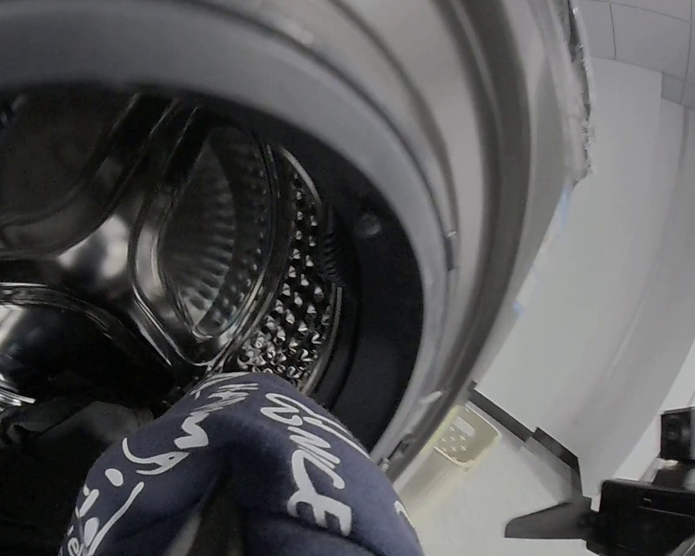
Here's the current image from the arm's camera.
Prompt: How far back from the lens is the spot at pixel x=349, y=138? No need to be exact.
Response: ~0.07 metres

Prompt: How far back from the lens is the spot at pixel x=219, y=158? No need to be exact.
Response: ~0.34 metres

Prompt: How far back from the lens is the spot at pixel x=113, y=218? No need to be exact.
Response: ~0.26 metres

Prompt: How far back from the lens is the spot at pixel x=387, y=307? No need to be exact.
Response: ~0.16 metres

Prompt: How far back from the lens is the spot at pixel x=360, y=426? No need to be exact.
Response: ~0.20 metres

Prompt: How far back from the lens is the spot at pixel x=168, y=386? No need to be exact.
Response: ~0.38 metres

